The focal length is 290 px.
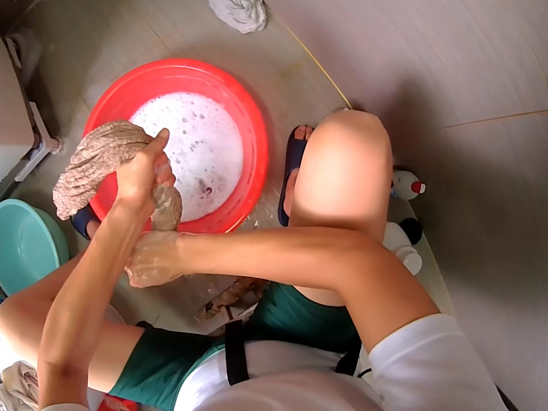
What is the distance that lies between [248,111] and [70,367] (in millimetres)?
582

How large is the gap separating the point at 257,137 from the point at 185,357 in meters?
0.474

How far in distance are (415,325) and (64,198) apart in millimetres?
429

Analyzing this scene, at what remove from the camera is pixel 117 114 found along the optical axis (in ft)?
2.192

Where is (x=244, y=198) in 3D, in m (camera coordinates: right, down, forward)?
(-0.066, -0.017, 0.655)

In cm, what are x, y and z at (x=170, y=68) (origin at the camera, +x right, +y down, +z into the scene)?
(-22.9, -32.0, 59.3)

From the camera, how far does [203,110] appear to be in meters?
0.719

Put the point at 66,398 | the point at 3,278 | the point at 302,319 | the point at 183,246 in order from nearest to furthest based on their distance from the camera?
1. the point at 66,398
2. the point at 183,246
3. the point at 302,319
4. the point at 3,278

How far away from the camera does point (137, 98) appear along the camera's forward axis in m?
0.665

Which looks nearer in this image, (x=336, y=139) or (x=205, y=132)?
(x=336, y=139)

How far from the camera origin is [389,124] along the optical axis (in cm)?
62.8

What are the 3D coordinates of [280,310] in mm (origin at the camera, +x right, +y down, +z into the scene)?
(13, 160, 428)

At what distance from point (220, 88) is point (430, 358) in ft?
2.134

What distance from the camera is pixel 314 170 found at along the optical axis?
1.000 feet

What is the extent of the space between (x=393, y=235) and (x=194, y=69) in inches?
22.63

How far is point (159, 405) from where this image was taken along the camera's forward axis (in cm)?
42.2

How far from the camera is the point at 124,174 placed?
0.322m

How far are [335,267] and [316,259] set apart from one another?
2.2 cm

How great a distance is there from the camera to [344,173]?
28.9 centimetres

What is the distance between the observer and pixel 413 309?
21.5 cm

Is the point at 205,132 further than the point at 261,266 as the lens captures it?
Yes

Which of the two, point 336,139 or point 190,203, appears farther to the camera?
point 190,203

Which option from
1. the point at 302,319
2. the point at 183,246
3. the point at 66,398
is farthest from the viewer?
the point at 302,319
